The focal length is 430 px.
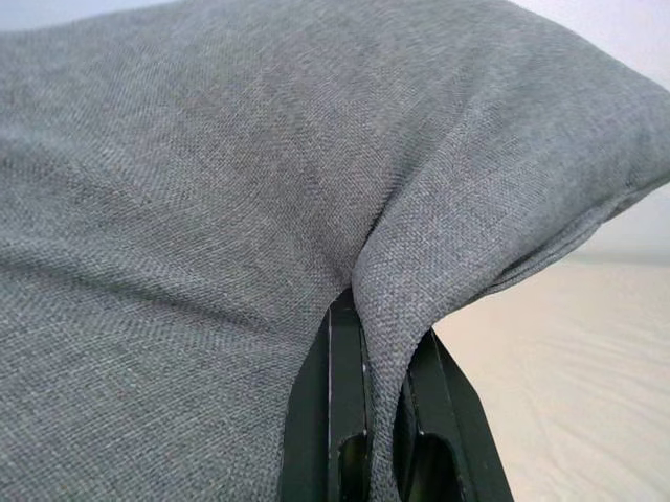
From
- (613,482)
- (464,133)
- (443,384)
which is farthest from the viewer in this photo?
(613,482)

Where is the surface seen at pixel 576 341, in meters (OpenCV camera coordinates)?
(0.365, 0.143, 0.639)

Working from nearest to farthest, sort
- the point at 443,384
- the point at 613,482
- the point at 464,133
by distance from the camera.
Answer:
the point at 443,384 → the point at 464,133 → the point at 613,482

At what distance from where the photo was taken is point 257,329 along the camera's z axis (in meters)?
0.098

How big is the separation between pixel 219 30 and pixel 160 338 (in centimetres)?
8.6

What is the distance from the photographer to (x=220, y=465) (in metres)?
0.077

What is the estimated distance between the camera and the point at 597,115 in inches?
4.47

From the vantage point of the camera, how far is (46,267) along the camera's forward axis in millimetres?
86

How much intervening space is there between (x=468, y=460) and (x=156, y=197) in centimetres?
8.1

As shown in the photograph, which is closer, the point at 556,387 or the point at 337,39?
the point at 337,39

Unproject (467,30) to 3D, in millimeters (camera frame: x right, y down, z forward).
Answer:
(40, -65, 128)

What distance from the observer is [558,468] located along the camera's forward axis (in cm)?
46.0

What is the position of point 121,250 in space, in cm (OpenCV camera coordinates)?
(-4.6, 0.1, 9.1)

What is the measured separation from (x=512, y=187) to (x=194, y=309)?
7.6 cm

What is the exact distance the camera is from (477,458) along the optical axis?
6.2 cm

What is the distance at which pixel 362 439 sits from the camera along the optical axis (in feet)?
0.210

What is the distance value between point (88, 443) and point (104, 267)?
0.034 m

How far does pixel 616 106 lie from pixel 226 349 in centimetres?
12.1

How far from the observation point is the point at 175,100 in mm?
108

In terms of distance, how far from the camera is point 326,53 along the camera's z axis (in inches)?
4.64

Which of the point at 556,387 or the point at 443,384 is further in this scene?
the point at 556,387

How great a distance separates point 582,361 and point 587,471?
0.185m
